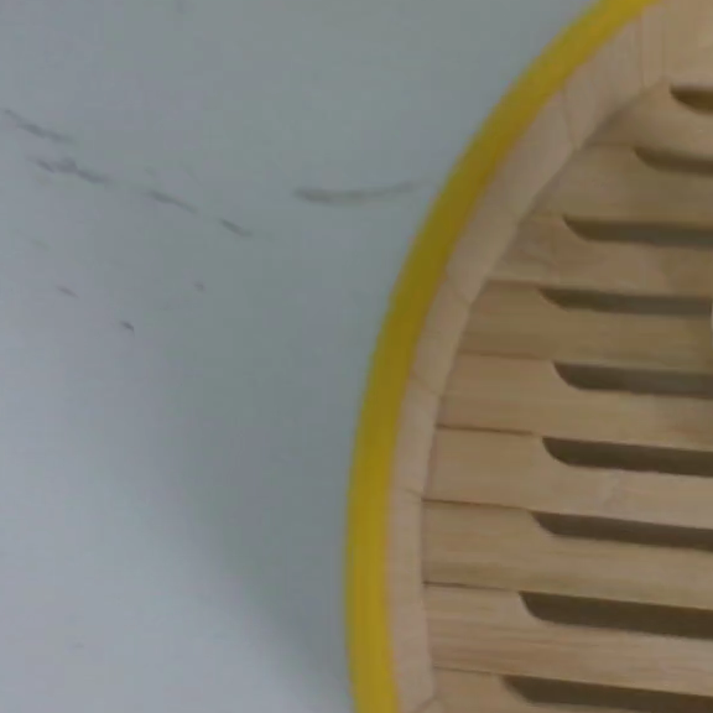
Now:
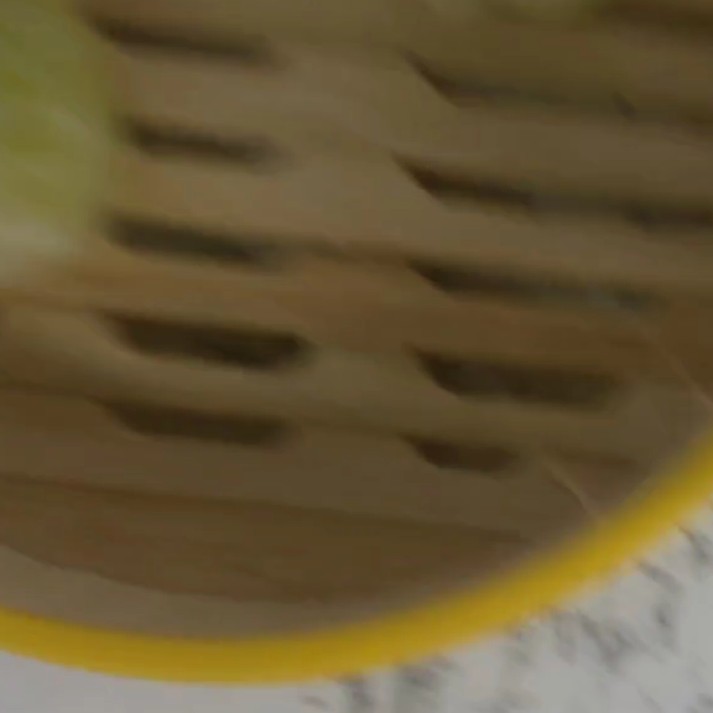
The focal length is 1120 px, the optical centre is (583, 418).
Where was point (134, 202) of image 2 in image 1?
out of view
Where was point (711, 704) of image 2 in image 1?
out of view
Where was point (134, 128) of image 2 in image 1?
out of view
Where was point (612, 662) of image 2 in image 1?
out of view
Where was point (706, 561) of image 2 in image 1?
out of view
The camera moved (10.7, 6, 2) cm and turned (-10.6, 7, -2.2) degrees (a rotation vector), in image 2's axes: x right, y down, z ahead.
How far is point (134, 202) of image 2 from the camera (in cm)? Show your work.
Match in image 1: out of view, so can't triangulate
Depth by eye ≈ 17.8 cm
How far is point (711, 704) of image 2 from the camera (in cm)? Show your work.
Match in image 1: out of view, so can't triangulate
Depth by eye ≈ 22.4 cm
